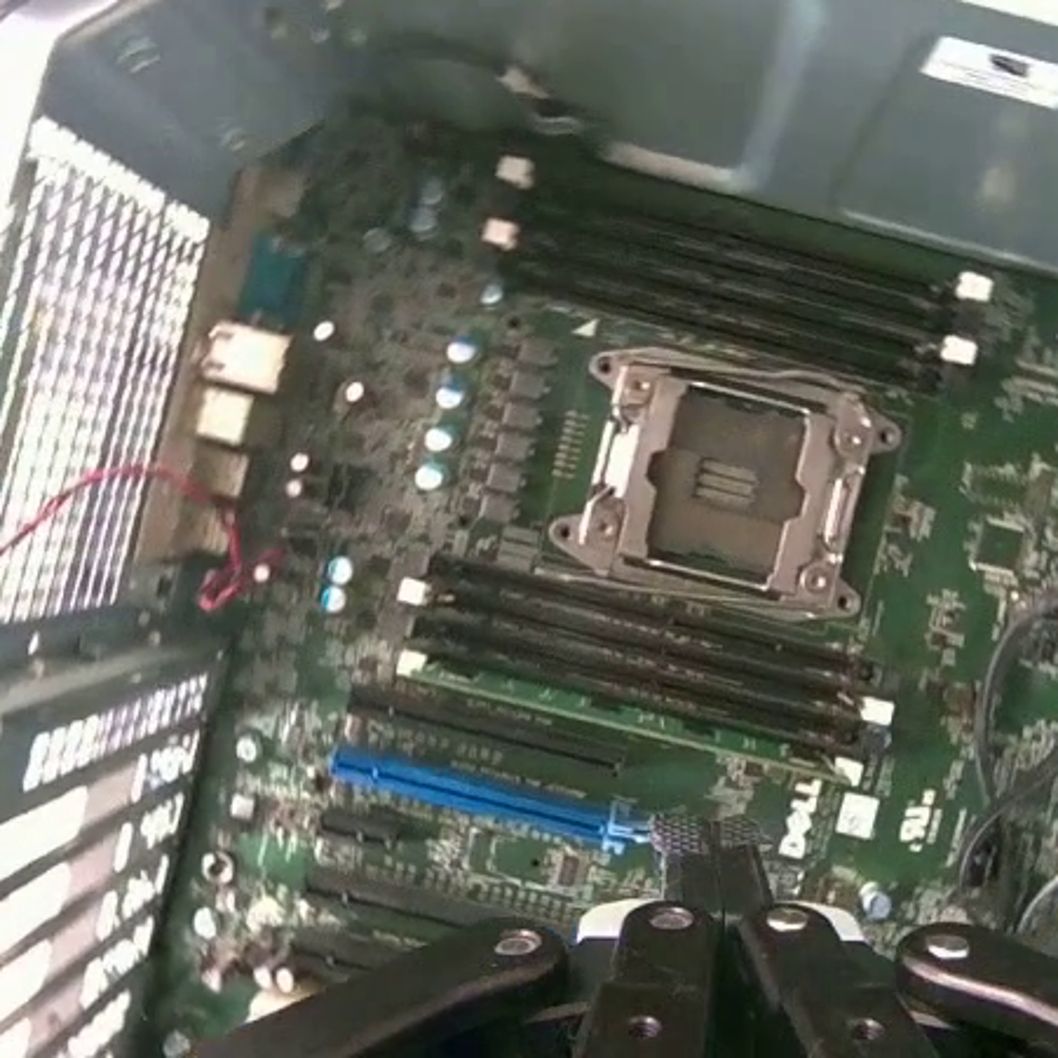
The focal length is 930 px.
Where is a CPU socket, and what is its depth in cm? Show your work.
Pixel: (730, 465)
Edge pixels: (600, 456), (855, 507)
Size in the image = sqrt((855 - 600)^2 + (507 - 456)^2) = 260 px
Actual size: about 8.4 cm
Depth = focal length * actual size / size in the image = 930 * 8.4 / 260 = 30.0 cm
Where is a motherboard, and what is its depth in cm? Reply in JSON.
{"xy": [662, 493], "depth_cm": 29.8}
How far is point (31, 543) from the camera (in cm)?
21.8
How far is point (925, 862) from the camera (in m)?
0.30
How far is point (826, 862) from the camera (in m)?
0.30
